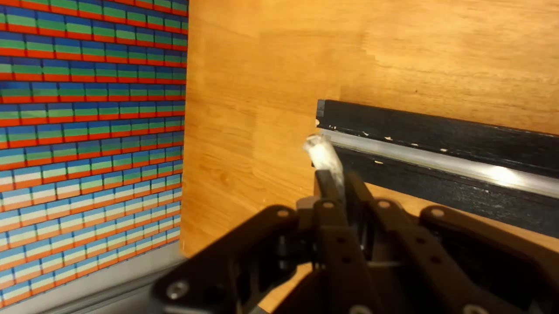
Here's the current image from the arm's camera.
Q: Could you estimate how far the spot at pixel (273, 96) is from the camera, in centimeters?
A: 41.0 cm.
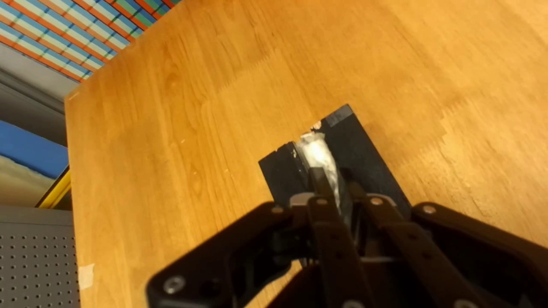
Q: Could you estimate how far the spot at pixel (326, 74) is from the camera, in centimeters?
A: 26.7 cm.
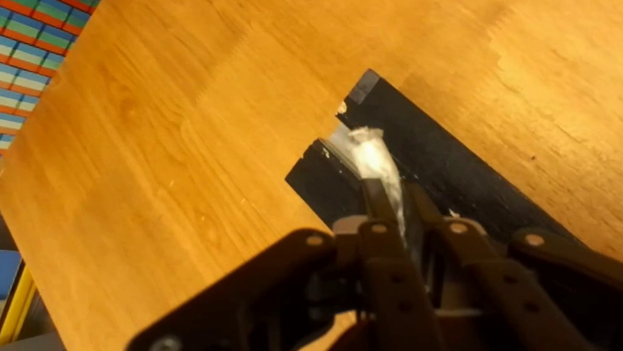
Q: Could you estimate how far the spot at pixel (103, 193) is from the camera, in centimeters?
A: 37.8 cm.
